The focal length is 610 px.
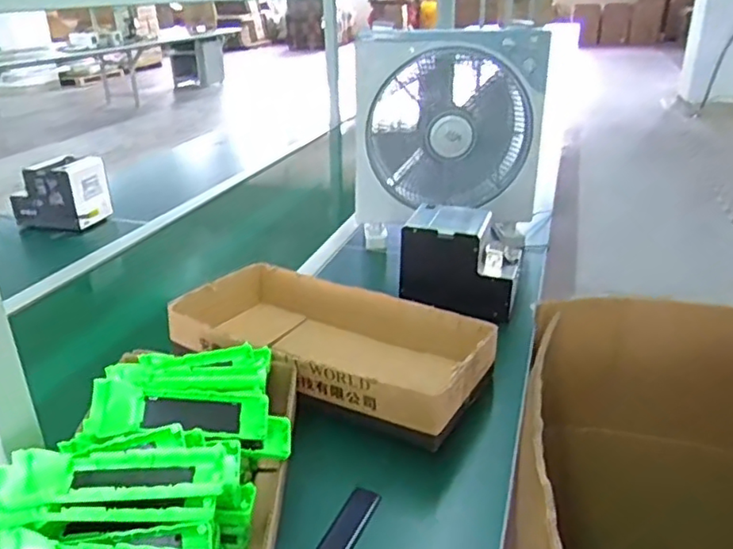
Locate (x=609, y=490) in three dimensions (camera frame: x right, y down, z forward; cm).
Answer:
(47.2, 42.1, 122.8)

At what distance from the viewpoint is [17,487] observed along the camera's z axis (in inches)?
18.11

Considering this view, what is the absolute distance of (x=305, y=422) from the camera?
0.72m

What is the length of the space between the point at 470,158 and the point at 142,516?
0.99m

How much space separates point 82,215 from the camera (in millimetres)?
1377

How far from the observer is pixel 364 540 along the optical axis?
65.5 centimetres

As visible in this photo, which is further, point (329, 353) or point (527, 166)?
point (527, 166)

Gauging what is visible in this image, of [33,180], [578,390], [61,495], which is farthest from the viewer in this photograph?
[33,180]

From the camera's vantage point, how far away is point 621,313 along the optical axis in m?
0.95

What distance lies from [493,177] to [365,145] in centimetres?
28.0

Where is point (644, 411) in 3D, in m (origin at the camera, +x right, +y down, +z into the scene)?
(0.475, 0.234, 1.078)

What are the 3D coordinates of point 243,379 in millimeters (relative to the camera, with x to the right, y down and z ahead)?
(-126, 107, 624)

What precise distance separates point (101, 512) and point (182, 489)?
0.211ft

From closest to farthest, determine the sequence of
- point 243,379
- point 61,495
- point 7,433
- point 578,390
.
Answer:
point 61,495
point 7,433
point 243,379
point 578,390

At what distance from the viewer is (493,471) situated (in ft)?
2.25

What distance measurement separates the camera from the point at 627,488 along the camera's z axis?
1.21m

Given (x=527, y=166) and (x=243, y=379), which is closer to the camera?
(x=243, y=379)

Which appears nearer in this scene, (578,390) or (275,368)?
(275,368)

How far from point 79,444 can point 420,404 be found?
34.1 centimetres

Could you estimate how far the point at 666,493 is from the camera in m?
1.18

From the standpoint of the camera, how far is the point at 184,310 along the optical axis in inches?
33.66

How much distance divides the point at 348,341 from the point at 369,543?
13.58 inches

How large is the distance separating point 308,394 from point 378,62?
28.44 inches
